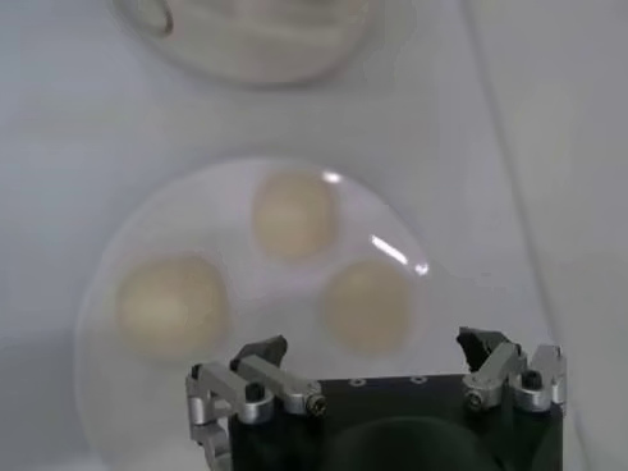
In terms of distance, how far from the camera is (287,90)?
0.471 meters

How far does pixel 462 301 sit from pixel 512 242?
11.6 cm

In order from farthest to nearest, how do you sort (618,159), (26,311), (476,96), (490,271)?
(476,96) → (490,271) → (618,159) → (26,311)

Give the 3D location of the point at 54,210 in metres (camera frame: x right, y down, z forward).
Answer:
(-0.211, -0.020, 0.366)

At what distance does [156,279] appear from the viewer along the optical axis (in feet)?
1.199

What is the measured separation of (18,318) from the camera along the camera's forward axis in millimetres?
337

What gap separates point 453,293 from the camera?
46.2 cm

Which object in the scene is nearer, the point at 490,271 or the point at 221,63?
the point at 221,63

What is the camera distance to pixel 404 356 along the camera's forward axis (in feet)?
1.352

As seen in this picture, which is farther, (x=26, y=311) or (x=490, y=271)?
(x=490, y=271)

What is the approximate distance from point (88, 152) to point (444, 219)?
368 mm

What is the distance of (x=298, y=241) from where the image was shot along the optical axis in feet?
1.357

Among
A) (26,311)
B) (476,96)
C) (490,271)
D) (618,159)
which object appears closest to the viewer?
(26,311)

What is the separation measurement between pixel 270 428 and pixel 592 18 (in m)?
0.489

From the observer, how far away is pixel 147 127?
0.412 metres

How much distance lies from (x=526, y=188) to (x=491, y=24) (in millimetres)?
226

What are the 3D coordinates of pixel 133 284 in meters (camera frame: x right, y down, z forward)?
(-0.145, 0.040, 0.358)

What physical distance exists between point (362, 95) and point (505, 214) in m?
0.234

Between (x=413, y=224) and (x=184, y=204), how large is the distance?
0.800 ft

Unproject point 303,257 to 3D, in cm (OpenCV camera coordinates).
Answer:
(-0.9, 2.2, 41.3)

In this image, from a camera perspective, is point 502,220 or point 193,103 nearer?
point 193,103

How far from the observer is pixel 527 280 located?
50.2cm

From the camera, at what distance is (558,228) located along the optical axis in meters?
0.466
